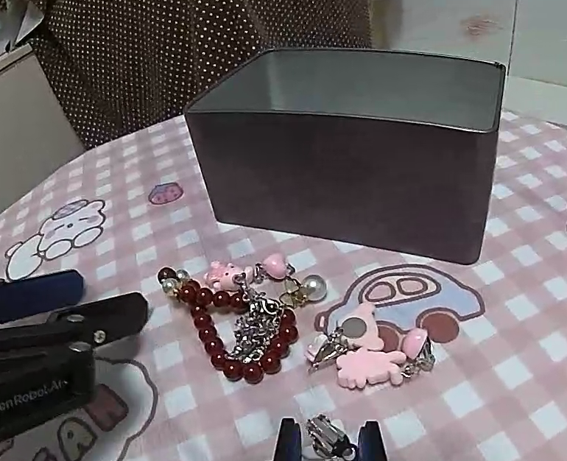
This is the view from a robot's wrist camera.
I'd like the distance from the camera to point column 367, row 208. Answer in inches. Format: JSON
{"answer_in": 7.9}

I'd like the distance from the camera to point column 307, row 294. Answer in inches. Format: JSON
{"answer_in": 7.5}

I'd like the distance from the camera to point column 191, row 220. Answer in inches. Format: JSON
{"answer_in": 10.1}

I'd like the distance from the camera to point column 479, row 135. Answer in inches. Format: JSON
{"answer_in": 6.1}

